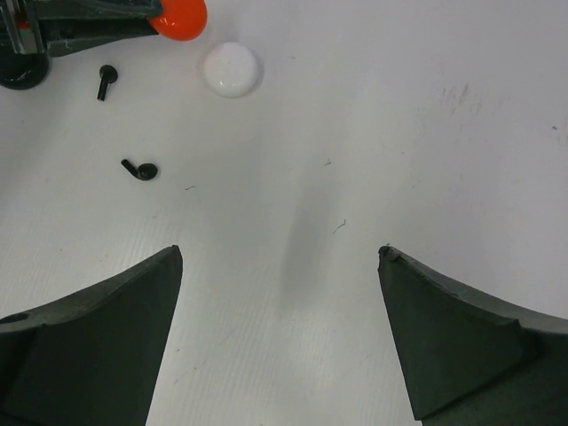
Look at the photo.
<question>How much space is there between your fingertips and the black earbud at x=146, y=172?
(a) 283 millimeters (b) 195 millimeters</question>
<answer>b</answer>
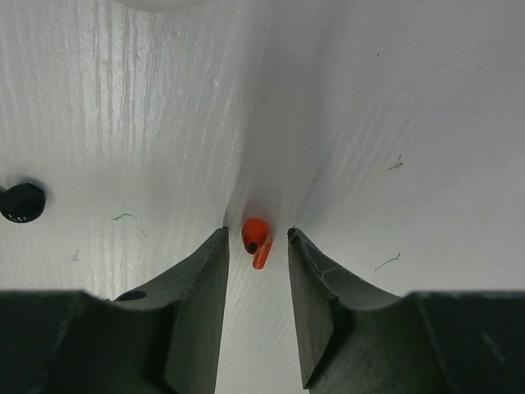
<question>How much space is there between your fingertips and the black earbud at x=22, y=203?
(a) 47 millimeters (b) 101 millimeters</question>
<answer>b</answer>
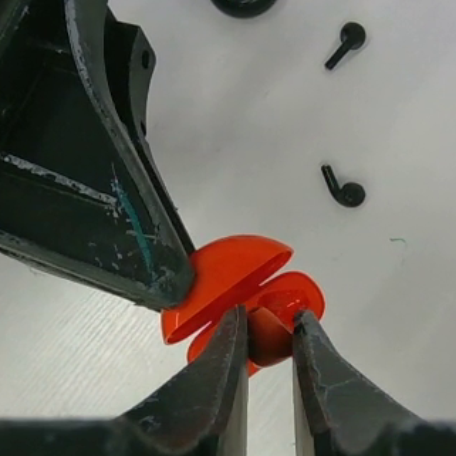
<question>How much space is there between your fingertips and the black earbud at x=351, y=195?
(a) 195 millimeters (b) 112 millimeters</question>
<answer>a</answer>
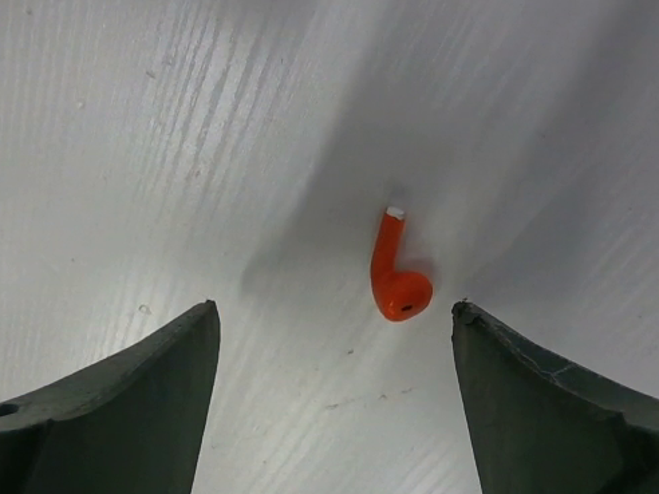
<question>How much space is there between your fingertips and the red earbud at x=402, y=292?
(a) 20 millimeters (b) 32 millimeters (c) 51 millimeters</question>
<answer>a</answer>
